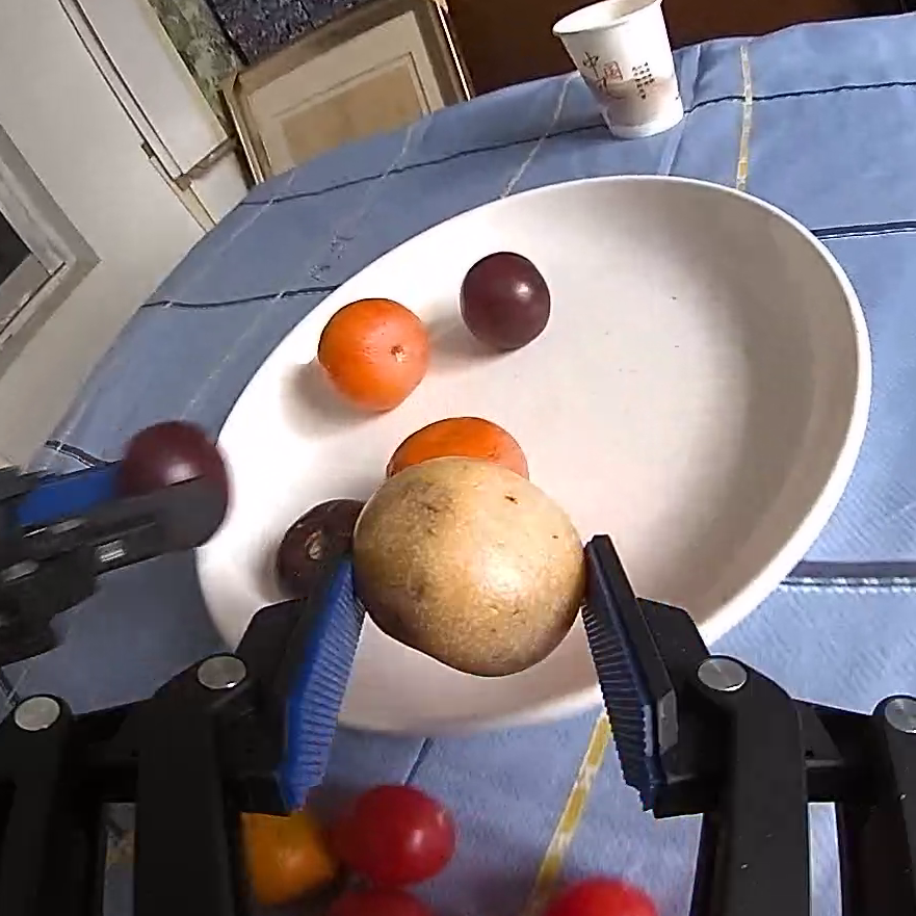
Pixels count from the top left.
**Question:** What's the distance to the paper cup from the camera position? I need it in inches.
**Answer:** Maybe 13.7 inches.

**Question:** Measure the width of the tan round fruit from the image. I need it in inches.
**Answer:** 1.8 inches or so.

**Question:** Distance between the white plate at (x=763, y=328) and the tan round fruit at (x=472, y=567) please
I need it in inches.
**Answer:** About 6.2 inches.

**Question:** Given the white plate and the tan round fruit, return the one farther from the camera.
**Answer:** The white plate, by depth.

